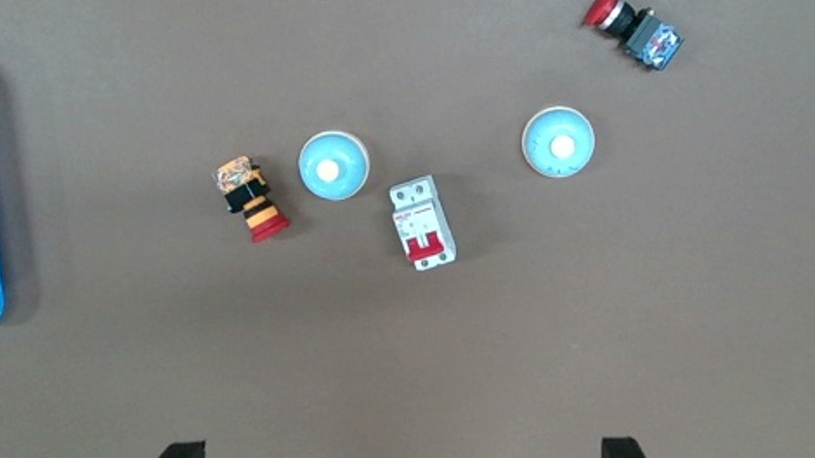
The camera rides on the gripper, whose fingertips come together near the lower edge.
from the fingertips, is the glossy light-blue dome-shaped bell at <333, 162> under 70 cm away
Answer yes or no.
yes
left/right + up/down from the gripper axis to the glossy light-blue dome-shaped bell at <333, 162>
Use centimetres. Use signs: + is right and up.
-8.4, 5.0
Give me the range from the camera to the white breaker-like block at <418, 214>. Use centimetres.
56.8
